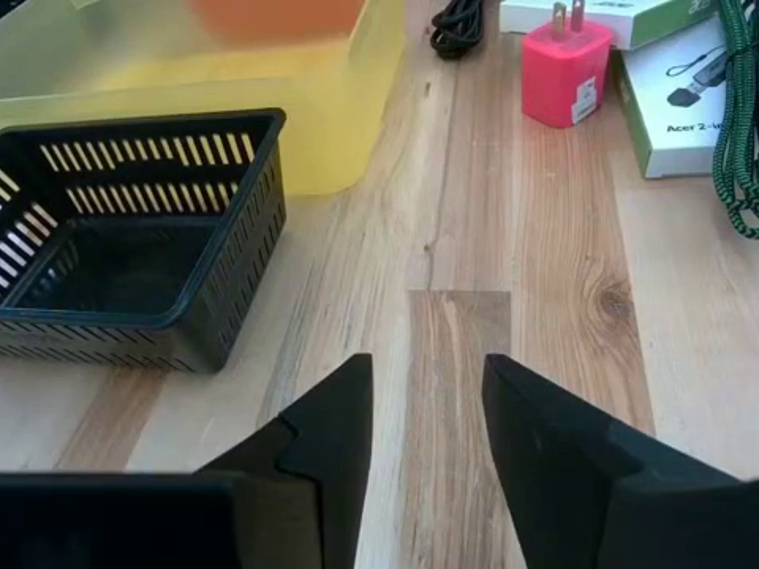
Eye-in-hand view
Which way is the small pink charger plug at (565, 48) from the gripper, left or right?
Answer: right
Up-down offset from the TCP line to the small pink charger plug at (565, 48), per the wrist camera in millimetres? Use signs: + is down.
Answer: -80
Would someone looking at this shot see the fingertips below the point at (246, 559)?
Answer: No
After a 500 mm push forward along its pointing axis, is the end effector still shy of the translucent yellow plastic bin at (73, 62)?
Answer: No
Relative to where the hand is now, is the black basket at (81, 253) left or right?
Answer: left
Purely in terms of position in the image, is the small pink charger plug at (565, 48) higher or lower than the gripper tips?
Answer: Higher
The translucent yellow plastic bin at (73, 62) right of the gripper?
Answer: No
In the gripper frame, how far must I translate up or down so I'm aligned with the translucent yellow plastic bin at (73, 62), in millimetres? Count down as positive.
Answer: -85
